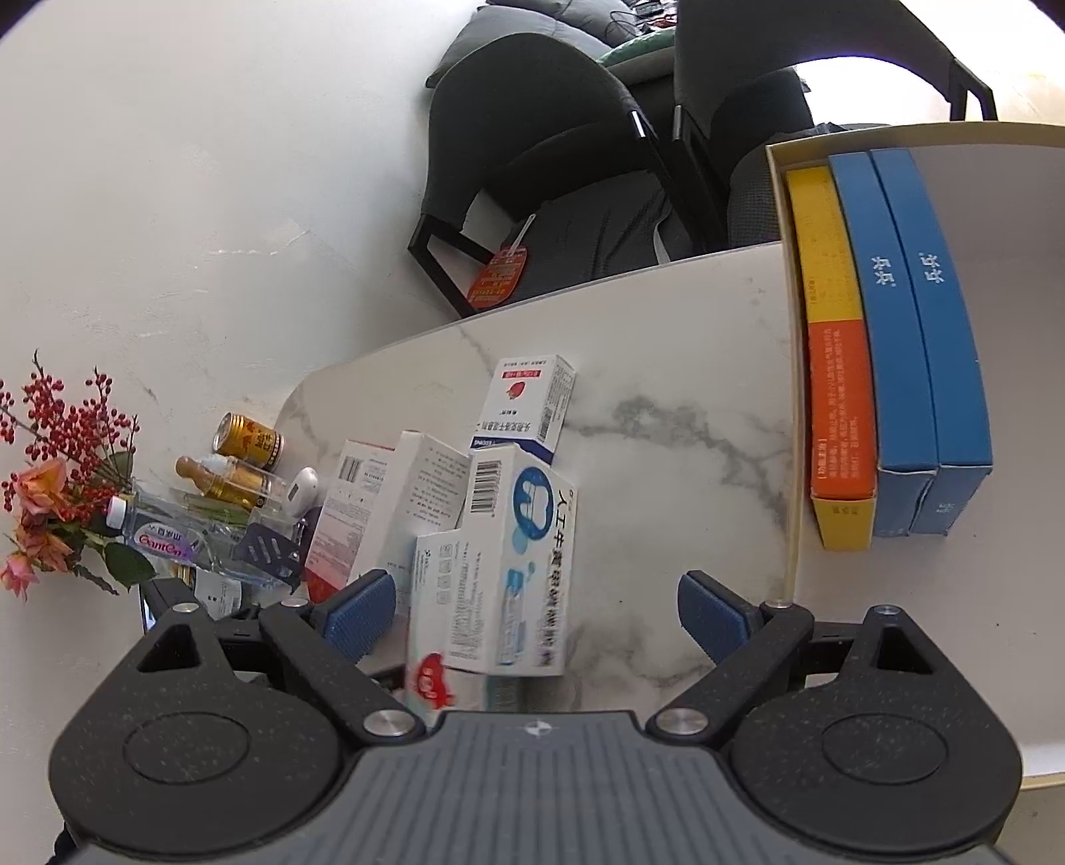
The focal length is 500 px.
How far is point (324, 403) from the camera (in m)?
0.62
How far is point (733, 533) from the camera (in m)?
0.27
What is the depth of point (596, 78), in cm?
69.0
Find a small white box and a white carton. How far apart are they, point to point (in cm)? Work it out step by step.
Small white box: pixel (526, 400), depth ≈ 36.2 cm
White carton: pixel (519, 515), depth ≈ 27.9 cm
Gap in the image plane ≈ 7.4 cm
Depth gap = 36.2 - 27.9 = 8.3 cm
Distance = √(gap in the image plane² + depth gap²) = √(7.4² + 8.3²) = 11.1 cm
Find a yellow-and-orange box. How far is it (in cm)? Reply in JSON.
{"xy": [841, 373], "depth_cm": 16.8}
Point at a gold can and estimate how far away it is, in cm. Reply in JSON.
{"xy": [245, 440], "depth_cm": 59.3}
